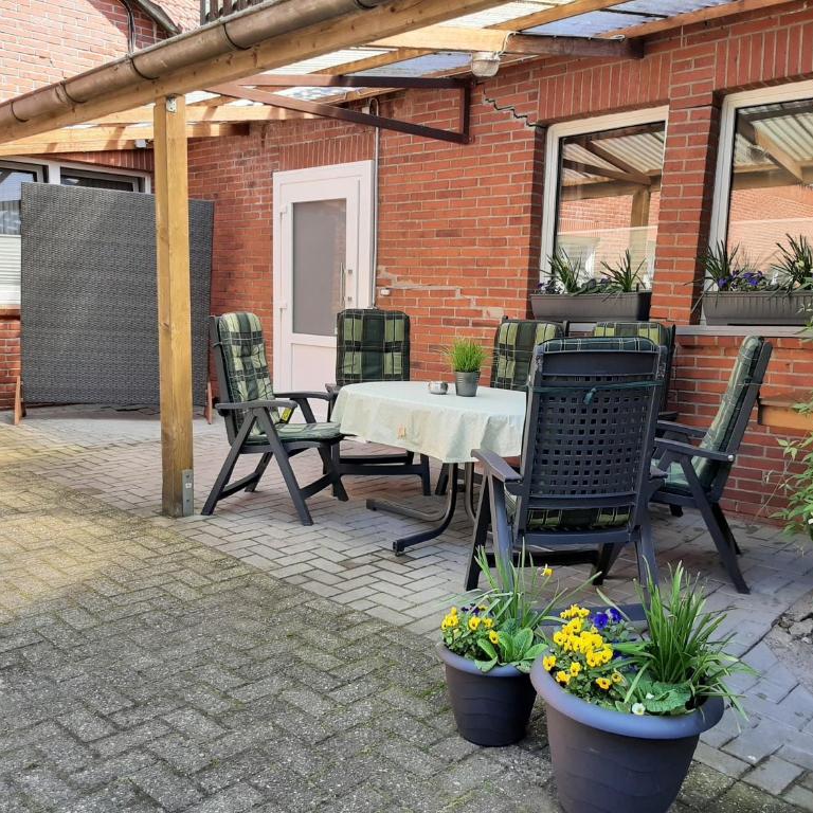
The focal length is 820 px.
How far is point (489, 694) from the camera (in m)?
2.18
